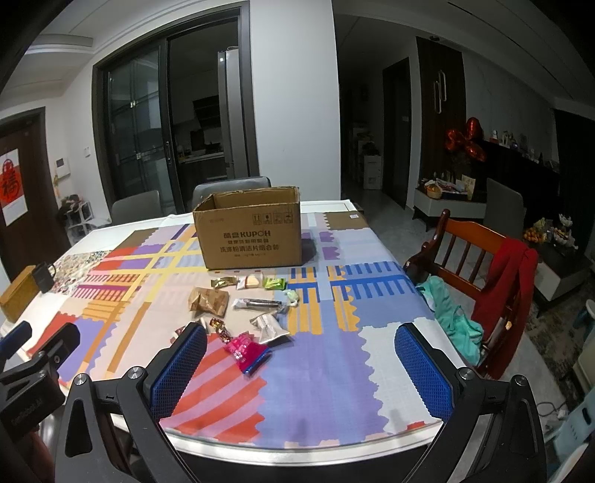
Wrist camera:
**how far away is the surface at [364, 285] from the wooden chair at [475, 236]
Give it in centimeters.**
41.8 cm

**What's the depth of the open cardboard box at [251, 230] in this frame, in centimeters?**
46.8 cm

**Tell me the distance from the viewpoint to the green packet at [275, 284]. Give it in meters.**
0.455 m

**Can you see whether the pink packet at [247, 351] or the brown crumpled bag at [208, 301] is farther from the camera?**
the brown crumpled bag

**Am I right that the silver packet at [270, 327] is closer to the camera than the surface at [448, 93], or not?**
yes

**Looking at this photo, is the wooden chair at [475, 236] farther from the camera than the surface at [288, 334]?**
yes

